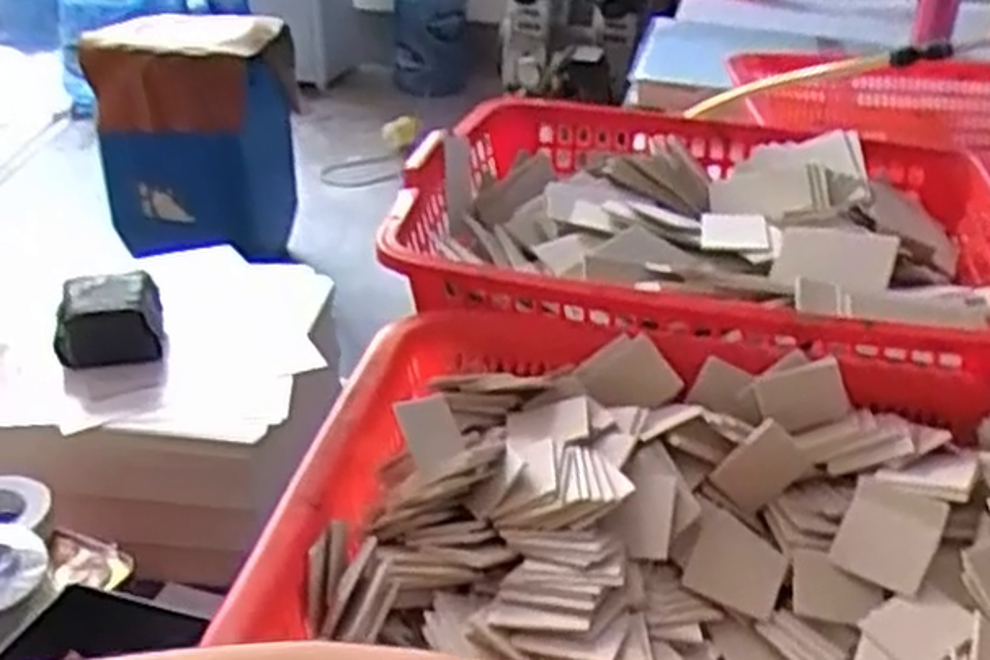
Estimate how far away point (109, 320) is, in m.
1.501
